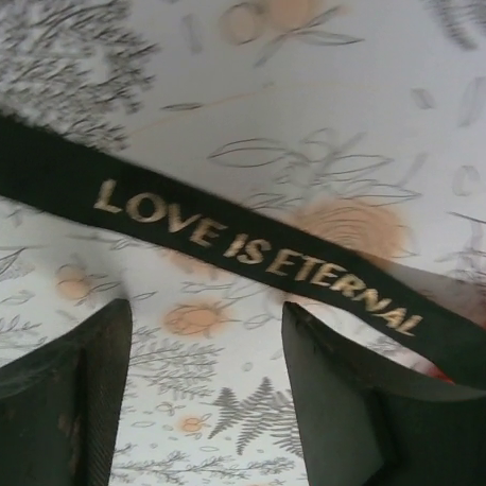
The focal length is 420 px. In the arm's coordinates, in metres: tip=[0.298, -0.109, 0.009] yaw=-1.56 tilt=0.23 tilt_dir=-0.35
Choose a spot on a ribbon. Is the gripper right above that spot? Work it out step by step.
Ribbon: at (259, 249)
Going straight down, the gripper lands at: (204, 301)
Gap right in the picture ≈ 0.017 m
Gap up in the picture ≈ 0.024 m
Picture right, in the arm's axes = (cos(yaw), sin(yaw)) = (cos(-1.56), sin(-1.56)) = (0.011, -1.000)
Picture up, in the arm's axes = (-sin(yaw), cos(yaw)) = (1.000, 0.011)
Move = gap right × picture right + gap up × picture up = 0.017 × (0.011, -1.000) + 0.024 × (1.000, 0.011) = (0.024, -0.017) m
Goal = tip + move = (0.298, -0.109) + (0.024, -0.017) = (0.322, -0.126) m
Length of the move = √(0.024² + (-0.017)²) = 0.029 m
Lined up (within 0.02 m)? 0.029 ≥ 0.02, so no
